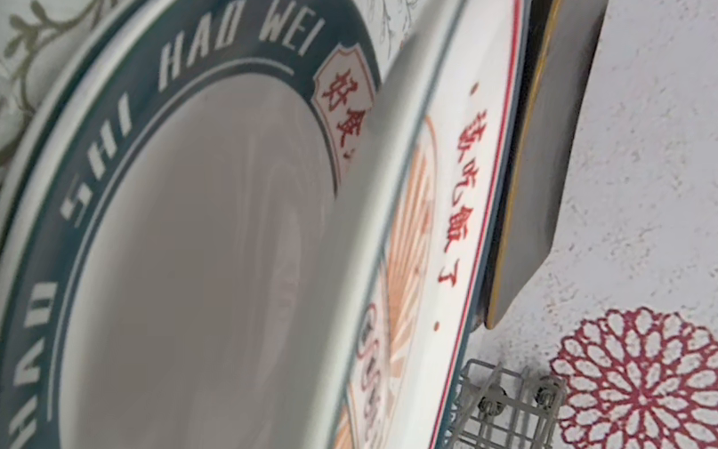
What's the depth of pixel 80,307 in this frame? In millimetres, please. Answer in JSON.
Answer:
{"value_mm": 116}
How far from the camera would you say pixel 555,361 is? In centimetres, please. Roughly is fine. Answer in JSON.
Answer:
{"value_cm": 67}
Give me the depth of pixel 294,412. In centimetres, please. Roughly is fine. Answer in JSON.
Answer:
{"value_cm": 7}
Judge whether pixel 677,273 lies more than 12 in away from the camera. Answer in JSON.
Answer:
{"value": true}
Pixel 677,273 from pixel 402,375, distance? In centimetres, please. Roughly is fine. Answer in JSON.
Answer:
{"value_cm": 52}
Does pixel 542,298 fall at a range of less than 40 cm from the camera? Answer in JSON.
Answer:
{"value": false}
